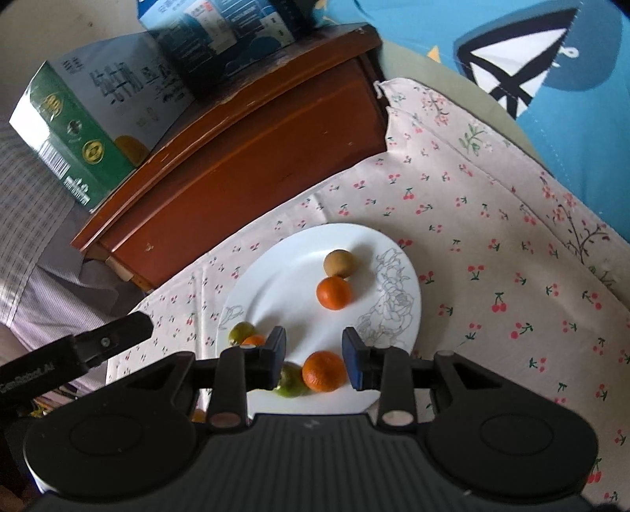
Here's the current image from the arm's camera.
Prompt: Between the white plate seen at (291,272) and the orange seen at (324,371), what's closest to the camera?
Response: The orange

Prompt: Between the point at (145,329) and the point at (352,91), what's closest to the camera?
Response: The point at (145,329)

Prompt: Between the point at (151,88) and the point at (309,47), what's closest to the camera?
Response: The point at (309,47)

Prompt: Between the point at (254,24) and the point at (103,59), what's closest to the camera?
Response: The point at (103,59)

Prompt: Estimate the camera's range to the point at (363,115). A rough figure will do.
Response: 321 millimeters

